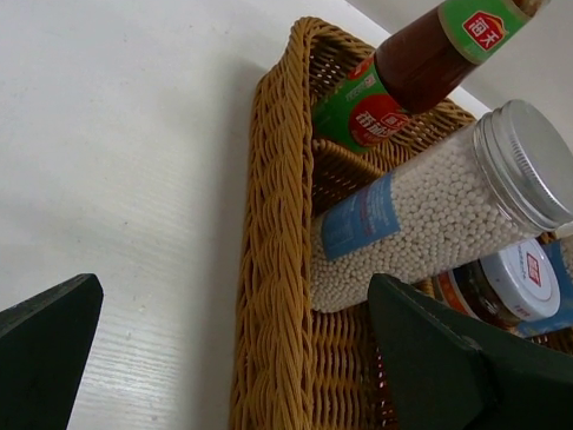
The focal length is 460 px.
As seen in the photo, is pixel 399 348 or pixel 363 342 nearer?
pixel 399 348

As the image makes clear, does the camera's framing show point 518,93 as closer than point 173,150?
No

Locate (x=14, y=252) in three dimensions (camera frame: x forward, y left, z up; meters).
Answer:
(0.201, 0.126, -0.017)

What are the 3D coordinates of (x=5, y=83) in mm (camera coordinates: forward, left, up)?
(235, 150, 71)

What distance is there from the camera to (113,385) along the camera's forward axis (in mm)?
203

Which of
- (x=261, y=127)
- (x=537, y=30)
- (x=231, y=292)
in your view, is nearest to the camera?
(x=231, y=292)

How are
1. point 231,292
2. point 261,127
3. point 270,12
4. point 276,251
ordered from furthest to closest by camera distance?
point 270,12 > point 261,127 > point 231,292 > point 276,251

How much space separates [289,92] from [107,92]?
0.111 meters

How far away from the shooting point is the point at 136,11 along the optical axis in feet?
1.049

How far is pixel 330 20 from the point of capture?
491 millimetres

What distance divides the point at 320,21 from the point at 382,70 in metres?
0.077

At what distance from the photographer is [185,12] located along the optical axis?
0.352 meters

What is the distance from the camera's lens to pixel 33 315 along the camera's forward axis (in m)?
0.101

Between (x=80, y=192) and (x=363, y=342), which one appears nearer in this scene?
(x=80, y=192)

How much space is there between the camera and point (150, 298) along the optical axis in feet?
0.764

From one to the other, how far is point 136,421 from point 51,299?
0.381 ft

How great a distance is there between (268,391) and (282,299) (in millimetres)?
42

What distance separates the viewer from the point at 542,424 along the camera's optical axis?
0.209 feet

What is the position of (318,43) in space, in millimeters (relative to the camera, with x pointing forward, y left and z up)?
(342, -23, 125)

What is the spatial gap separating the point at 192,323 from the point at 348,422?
0.109m

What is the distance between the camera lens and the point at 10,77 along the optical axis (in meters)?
0.238

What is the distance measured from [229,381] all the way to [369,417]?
0.095 m

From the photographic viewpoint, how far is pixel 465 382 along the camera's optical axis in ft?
0.282
